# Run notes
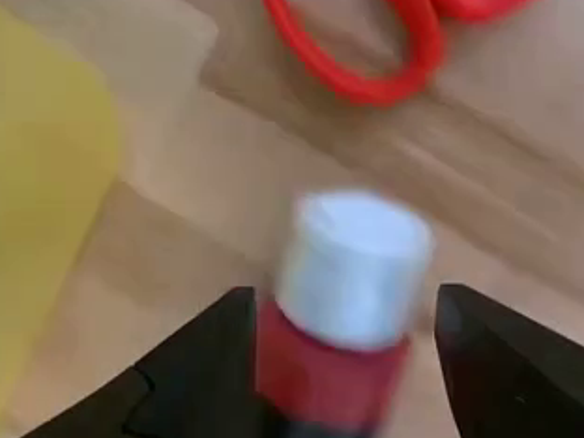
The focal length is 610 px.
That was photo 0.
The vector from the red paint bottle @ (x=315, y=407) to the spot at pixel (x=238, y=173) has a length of 55 mm.
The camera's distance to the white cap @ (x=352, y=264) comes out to 126 mm.
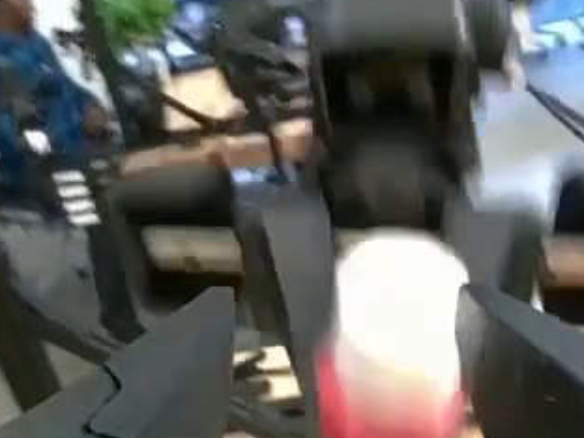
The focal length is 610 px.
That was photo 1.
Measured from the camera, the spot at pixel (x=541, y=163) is 2836 mm away.
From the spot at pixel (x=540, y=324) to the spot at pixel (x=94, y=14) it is 1667 mm.
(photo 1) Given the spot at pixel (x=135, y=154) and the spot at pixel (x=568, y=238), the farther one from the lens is the spot at pixel (x=135, y=154).
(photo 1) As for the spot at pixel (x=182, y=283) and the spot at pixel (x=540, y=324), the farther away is the spot at pixel (x=182, y=283).
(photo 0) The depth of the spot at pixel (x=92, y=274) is 159 mm.
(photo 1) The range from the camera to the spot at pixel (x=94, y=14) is 1567 mm.
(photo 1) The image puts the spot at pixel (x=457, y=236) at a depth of 173 mm.
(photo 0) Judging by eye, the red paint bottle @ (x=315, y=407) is 132 mm from the camera.
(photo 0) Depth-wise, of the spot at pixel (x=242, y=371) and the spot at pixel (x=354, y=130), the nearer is the spot at pixel (x=242, y=371).
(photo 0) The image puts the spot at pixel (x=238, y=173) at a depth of 141 mm.
